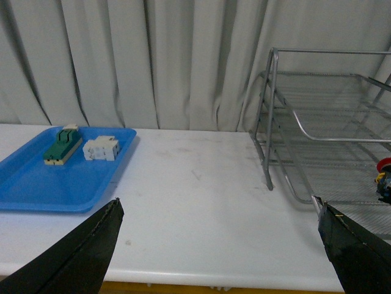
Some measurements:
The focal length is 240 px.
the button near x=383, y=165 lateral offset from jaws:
right 30.3 cm
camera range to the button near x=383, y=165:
39.8 cm
